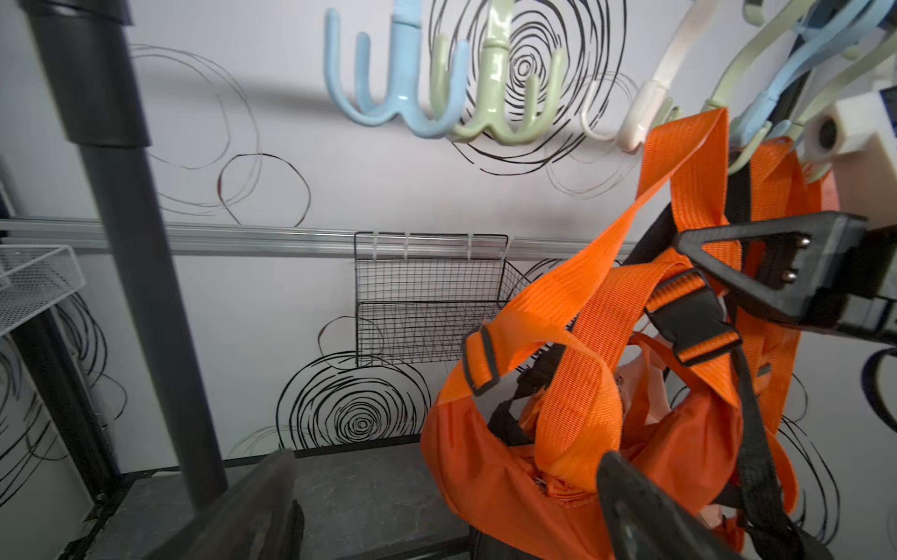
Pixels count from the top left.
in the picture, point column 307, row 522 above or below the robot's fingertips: below
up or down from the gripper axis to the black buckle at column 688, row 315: down
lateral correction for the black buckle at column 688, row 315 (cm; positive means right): 17.2
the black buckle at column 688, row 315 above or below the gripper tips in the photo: above
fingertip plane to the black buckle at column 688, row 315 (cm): 12.5
